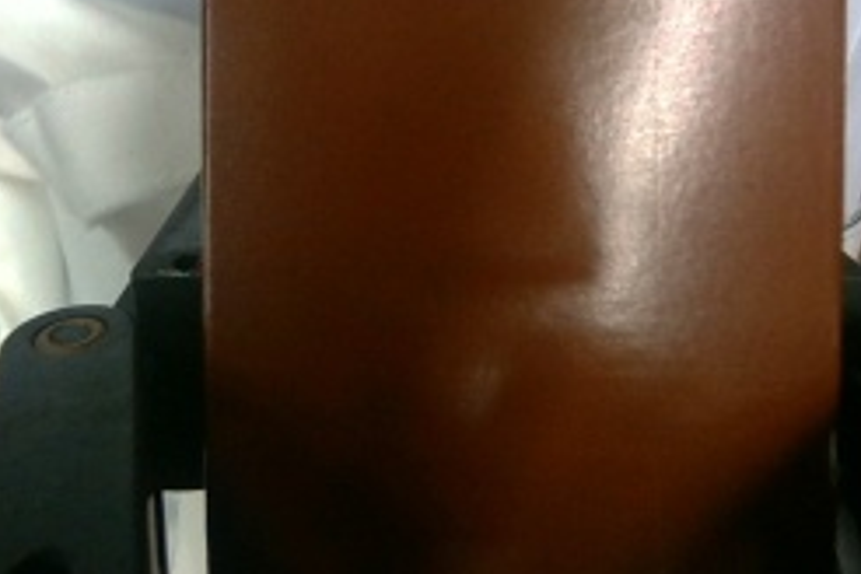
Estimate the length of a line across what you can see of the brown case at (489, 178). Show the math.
Physical span ≈ 5.7 cm
Edge pixels: (208, 178), (841, 178)
Span in pixels = 841 − 208 = 633 px
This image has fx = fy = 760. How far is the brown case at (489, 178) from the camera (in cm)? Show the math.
Distance = focal length × physical span ÷ span in pixels = 760 × 5.7 ÷ 633 = 6.8 cm
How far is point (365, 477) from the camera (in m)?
0.069
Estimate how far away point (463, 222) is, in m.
0.068
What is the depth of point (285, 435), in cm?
6.9
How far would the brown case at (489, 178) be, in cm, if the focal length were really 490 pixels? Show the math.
Distance = focal length × physical span ÷ span in pixels = 490 × 5.7 ÷ 633 = 4.4 cm
